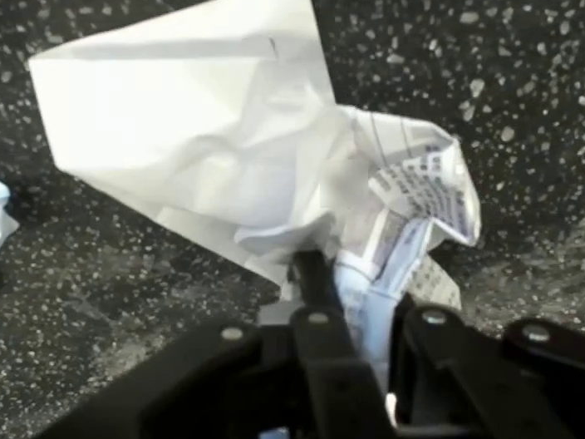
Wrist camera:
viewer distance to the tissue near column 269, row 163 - 15.6 centimeters
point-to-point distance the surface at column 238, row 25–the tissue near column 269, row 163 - 3.5 centimeters
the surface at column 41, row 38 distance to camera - 15.0 centimeters
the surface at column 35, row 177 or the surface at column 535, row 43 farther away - The surface at column 35, row 177
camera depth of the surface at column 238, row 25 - 14.5 centimeters
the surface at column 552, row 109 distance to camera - 16.2 centimeters
